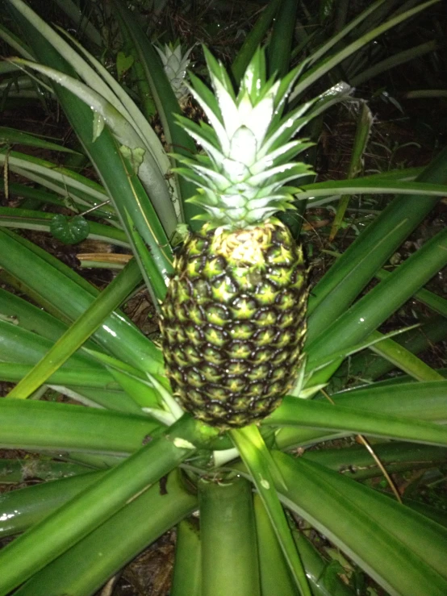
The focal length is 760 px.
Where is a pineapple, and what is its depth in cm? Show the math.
Pixel: (239, 256)
Endpoints: (229, 427), (258, 50)
Size in pixels = √((258 - 229)² + (427 - 50)²) = 378 px
True size ≈ 29.7 cm
Distance = focal length · true size / size in pixels = 760 · 29.7 / 378 = 59.7 cm
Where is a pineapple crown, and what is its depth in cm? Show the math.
Pixel: (244, 146)
Endpoints: (240, 227), (257, 49)
Size in pixels = √((257 - 240)² + (227 - 49)²) = 179 px
True size ≈ 13.8 cm
Distance = focal length · true size / size in pixels = 760 · 13.8 / 179 = 58.6 cm
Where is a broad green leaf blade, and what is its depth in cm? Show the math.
Pixel: (123, 141)
Endpoints: (20, 59), (177, 222)
Size in pixels = √((177 - 20)² + (222 - 59)²) = 226 px
True size ≈ 21.1 cm
Distance = focal length · true size / size in pixels = 760 · 21.1 / 226 = 71.0 cm
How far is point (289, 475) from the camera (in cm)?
64.0
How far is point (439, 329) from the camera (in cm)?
87.5
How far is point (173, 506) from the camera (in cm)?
69.2
